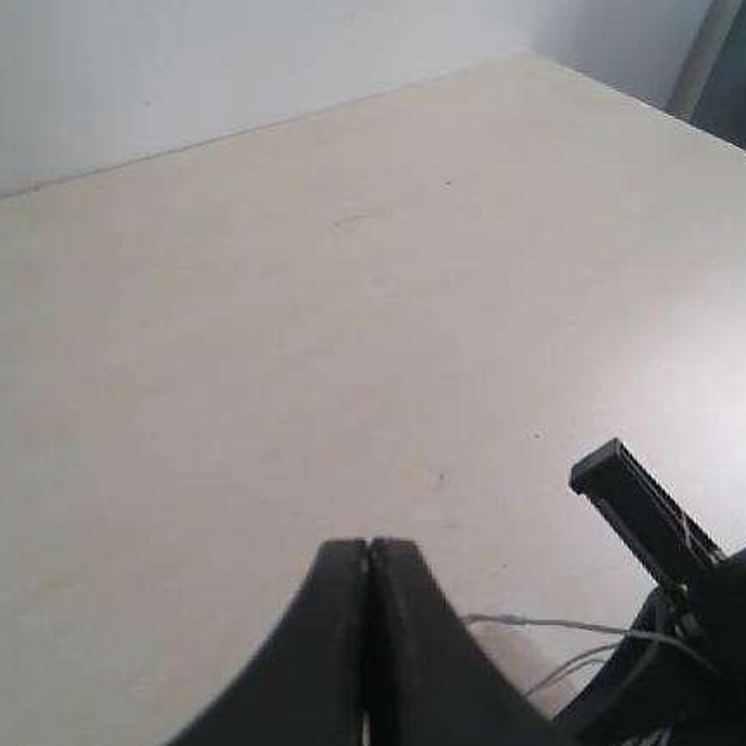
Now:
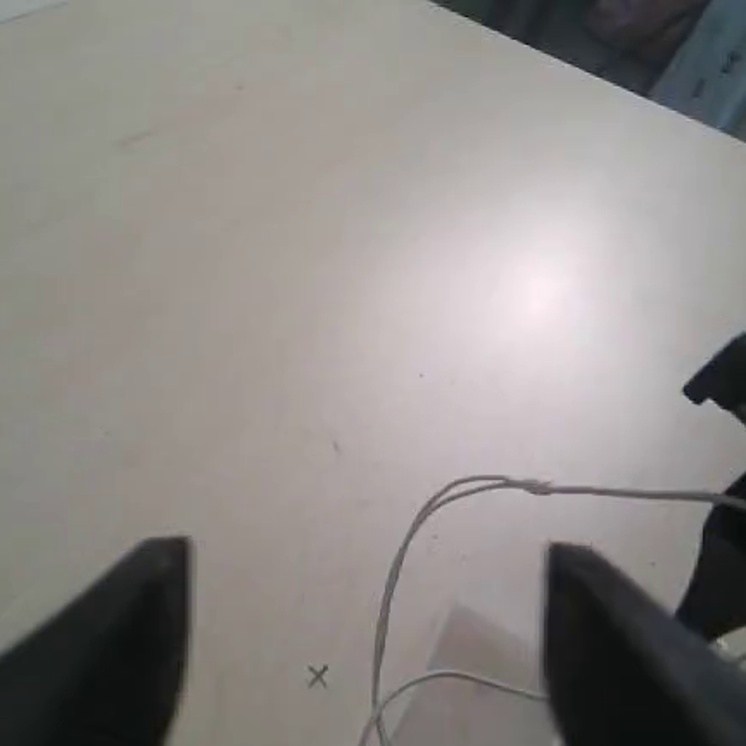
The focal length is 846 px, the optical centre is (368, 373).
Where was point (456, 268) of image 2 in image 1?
[605, 351]
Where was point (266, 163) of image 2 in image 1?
[457, 246]
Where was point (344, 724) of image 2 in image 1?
hidden
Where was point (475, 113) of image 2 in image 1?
[678, 217]
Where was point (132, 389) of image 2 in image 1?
[294, 405]
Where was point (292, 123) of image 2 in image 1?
[492, 215]
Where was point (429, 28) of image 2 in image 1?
[657, 137]
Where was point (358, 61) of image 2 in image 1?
[573, 165]
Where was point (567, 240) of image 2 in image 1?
[734, 341]
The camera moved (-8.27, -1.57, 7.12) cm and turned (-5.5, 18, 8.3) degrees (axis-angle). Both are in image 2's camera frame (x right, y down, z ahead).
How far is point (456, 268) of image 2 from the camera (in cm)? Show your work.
Match in image 1: (605, 351)
Lens distortion: small
Without the rotation = (605, 351) rotated by (5.5, -18, -8.3) degrees = (323, 257)
Parallax in x = 323 - 456 = -133 px
Pixels from centre = 323 - 368 = -45 px
Depth = (focal length × move right - pixels from centre × move ahead) / parallax = (846 × (-8.27) - (-45) × 7.12) / (-133) = (-6996.42 - (-320.4)) / (-133) = -6676.02 / (-133) = 50.2 cm
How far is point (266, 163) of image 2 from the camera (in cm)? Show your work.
Match in image 1: (457, 246)
Lens distortion: small
Without the rotation = (457, 246) rotated by (5.5, -18, -8.3) degrees = (162, 165)
Parallax in x = 162 - 266 = -104 px
Pixels from centre = 162 - 368 = -206 px
Depth = (focal length × move right - pixels from centre × move ahead) / parallax = (846 × (-8.27) - (-206) × 7.12) / (-104) = (-6996.42 - (-1466.72)) / (-104) = -5529.7 / (-104) = 53.2 cm
